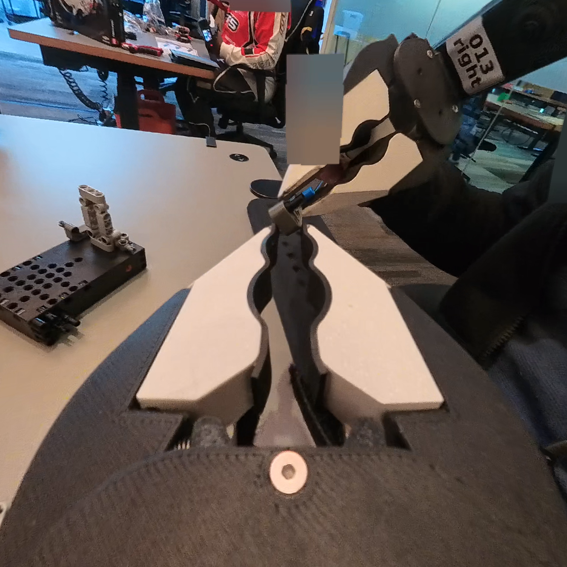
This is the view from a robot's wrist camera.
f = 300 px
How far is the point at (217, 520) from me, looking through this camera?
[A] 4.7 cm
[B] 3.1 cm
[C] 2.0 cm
A
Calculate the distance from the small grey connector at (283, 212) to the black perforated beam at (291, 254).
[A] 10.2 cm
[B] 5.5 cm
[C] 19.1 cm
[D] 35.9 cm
C
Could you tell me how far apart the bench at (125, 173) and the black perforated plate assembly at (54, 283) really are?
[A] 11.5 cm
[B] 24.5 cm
B
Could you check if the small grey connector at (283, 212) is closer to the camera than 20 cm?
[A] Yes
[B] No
A
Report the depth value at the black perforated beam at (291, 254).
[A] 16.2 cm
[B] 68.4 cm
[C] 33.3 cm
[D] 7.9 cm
C
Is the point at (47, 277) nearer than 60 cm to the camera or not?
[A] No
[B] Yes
B
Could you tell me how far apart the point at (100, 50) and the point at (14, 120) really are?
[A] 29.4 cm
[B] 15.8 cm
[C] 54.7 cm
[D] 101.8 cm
D
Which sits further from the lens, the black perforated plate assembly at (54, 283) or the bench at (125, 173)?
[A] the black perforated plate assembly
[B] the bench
B
